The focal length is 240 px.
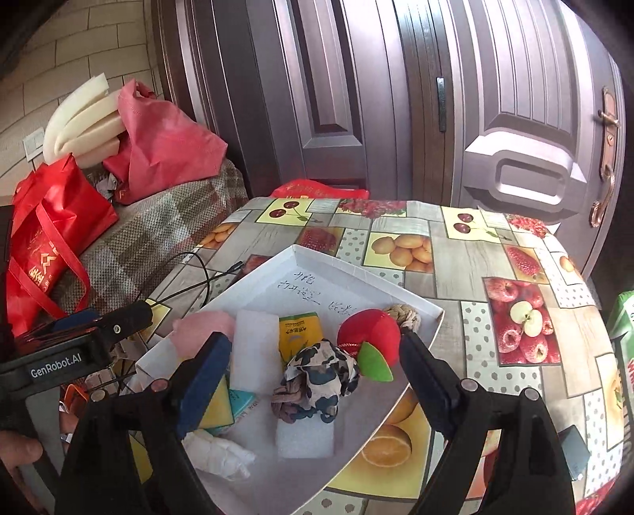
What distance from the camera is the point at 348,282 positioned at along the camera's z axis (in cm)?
35.0

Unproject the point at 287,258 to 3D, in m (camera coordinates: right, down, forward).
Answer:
(-0.043, -0.016, 0.391)

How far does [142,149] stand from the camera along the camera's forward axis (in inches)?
16.02

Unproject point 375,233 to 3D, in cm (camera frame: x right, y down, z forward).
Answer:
(11.9, -6.9, 46.3)

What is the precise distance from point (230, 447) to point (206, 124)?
0.841 m

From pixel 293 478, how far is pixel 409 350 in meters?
0.184

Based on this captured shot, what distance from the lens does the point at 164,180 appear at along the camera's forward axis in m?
0.493

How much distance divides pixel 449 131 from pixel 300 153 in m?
0.521

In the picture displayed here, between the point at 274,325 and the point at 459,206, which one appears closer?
the point at 274,325

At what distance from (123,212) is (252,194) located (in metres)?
0.436

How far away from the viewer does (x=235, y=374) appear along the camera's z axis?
219 mm

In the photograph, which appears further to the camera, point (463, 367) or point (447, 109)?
point (447, 109)

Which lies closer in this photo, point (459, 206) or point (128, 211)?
point (128, 211)

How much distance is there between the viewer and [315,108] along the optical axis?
687 mm

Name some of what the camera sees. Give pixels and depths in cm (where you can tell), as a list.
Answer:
- dark door (515, 138)
- spotted cloth knot (317, 378): 18.6 cm
- red plush apple (370, 337): 22.3 cm
- table (475, 253): 37.8 cm

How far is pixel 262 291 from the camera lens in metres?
0.374

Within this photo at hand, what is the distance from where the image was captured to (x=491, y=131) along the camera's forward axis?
1.678ft

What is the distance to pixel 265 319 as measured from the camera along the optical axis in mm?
268
